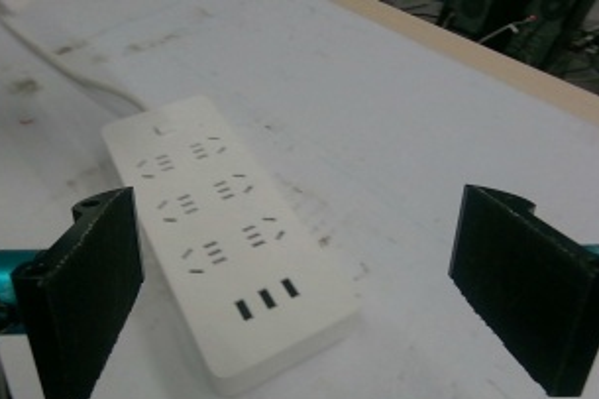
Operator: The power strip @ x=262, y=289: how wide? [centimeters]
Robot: 8.3
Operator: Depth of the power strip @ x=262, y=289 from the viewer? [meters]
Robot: 0.229
